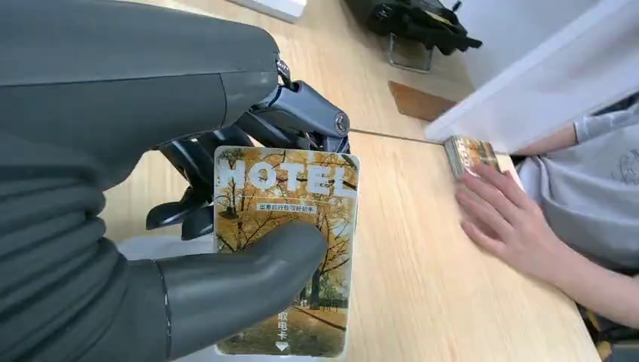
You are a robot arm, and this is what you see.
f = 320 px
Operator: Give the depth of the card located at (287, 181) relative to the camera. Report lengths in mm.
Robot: ~124 mm.
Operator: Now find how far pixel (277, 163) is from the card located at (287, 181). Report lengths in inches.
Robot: ~0.3 in.
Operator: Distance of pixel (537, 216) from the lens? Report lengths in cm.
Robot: ~36.2 cm.
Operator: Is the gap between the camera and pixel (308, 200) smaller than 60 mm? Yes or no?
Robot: No.
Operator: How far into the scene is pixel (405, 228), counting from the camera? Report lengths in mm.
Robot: ~312 mm.
